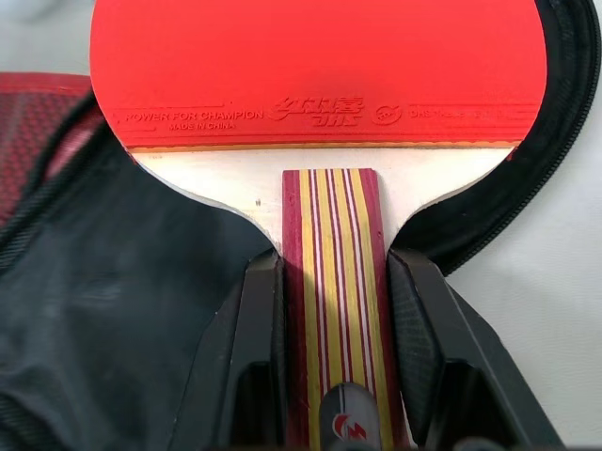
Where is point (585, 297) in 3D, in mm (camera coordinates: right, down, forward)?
(100, 25, 127)

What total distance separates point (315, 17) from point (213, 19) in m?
0.03

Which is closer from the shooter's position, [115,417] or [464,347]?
[464,347]

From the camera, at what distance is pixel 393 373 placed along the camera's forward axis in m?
0.07

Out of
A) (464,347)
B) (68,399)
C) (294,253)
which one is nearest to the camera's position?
(464,347)

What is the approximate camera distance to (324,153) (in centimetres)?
10.6

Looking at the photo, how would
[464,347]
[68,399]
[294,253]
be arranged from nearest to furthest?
1. [464,347]
2. [294,253]
3. [68,399]

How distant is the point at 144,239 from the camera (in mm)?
135

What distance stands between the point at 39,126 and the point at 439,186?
0.544ft

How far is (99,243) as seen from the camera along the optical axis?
13.5 cm

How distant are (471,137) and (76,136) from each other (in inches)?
5.88

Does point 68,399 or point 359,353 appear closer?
point 359,353

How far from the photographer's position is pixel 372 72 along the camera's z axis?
0.11 m

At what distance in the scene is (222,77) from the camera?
110mm

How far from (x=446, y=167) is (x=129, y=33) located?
0.341 feet

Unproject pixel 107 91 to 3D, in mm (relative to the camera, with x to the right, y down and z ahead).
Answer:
(-56, -40, 110)

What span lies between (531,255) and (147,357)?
13.8 centimetres

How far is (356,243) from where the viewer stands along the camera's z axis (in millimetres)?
86

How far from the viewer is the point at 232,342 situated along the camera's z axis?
63 millimetres

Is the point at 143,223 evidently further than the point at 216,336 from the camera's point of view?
Yes

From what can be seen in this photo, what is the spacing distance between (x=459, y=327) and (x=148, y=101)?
10.1 cm

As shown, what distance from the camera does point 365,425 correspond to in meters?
0.07

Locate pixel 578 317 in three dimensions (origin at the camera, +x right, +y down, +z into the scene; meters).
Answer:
(0.096, 0.031, 0.125)
